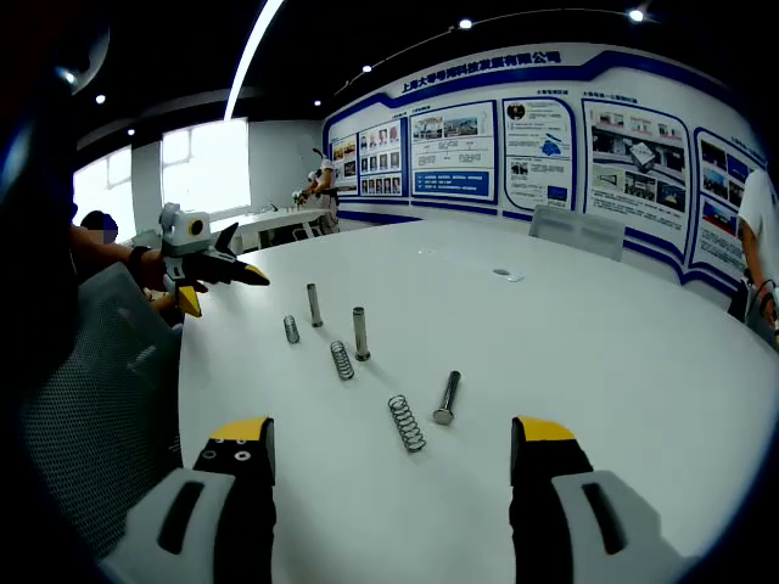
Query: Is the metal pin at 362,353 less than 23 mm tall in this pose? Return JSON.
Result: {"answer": false}
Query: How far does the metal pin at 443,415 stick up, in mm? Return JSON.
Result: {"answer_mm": 15}
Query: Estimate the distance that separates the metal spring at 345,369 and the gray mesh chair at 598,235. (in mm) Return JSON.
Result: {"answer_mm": 1029}
